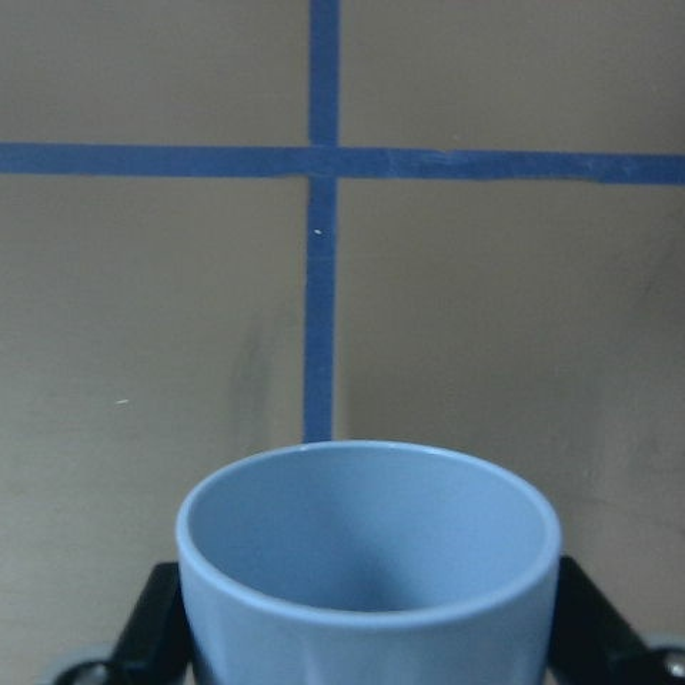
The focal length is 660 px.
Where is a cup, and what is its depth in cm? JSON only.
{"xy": [351, 562], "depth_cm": 16.8}
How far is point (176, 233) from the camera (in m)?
0.218
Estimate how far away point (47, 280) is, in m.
0.219
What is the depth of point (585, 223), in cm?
21.9
